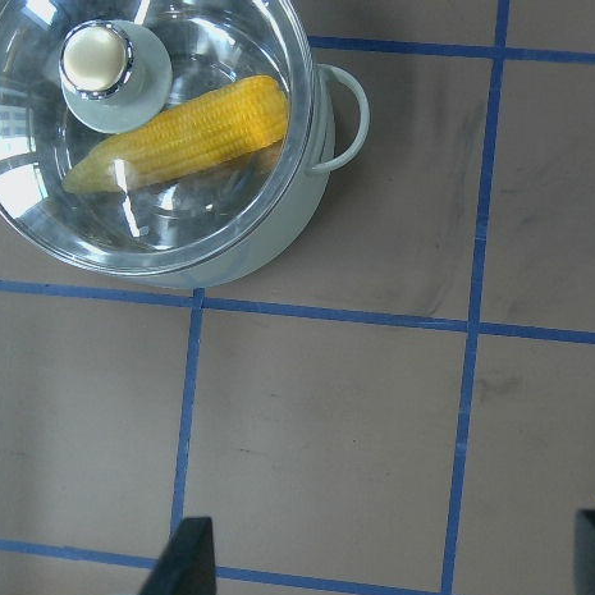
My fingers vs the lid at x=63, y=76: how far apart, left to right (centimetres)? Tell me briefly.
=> About 17.2 cm to the left.
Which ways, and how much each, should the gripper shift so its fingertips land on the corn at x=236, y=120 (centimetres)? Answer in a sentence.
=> 9.3 cm to the left, 16.8 cm up and 28.8 cm forward to get there.
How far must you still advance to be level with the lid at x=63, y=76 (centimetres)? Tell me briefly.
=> Around 19.1 cm forward.
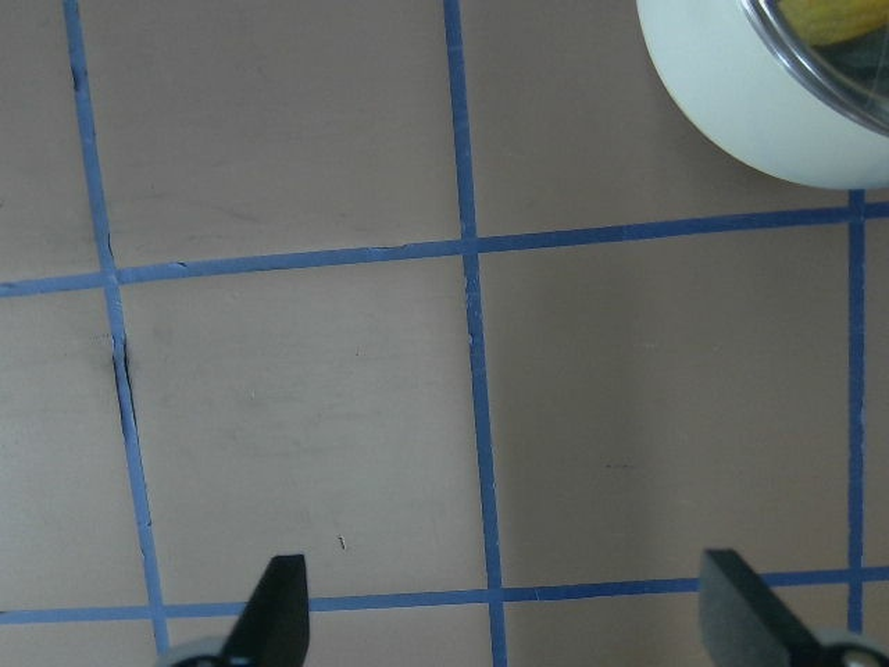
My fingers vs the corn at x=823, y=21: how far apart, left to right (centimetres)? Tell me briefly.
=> About 17.7 cm to the right.
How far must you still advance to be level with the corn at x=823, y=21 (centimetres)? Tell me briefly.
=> Around 18.2 cm forward.
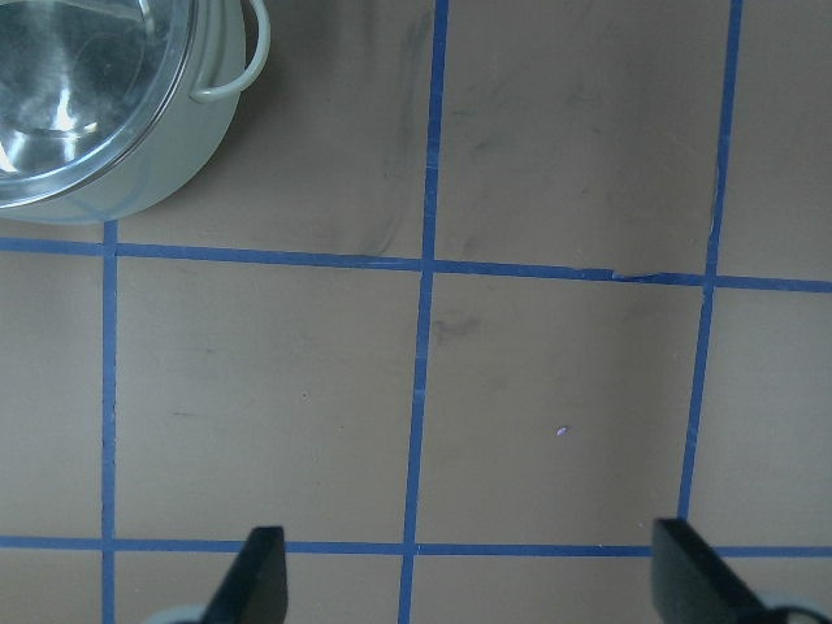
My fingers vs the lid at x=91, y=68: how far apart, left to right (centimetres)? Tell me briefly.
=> About 22.0 cm to the left.
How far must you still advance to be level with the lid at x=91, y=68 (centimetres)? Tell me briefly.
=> Around 23.9 cm forward.
